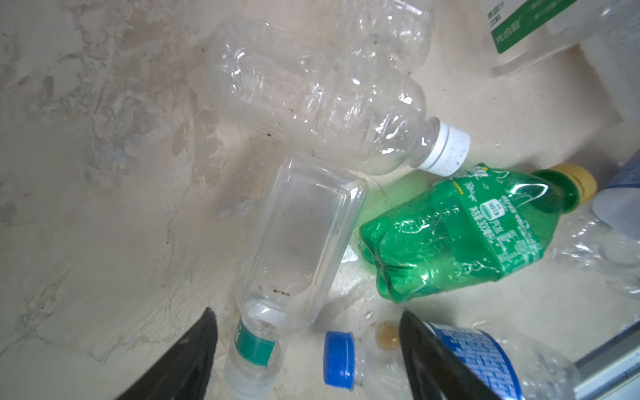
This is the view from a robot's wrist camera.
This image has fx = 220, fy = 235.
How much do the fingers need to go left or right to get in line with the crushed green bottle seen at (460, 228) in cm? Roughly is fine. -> right by 10
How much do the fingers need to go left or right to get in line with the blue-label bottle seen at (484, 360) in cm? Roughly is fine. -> right by 11
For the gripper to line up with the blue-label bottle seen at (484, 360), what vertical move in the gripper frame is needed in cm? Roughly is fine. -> down by 6
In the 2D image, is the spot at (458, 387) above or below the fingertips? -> below
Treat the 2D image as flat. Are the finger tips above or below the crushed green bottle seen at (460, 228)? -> below
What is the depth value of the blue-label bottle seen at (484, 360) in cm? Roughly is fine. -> 14
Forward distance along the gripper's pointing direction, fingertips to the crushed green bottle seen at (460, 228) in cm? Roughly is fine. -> 6
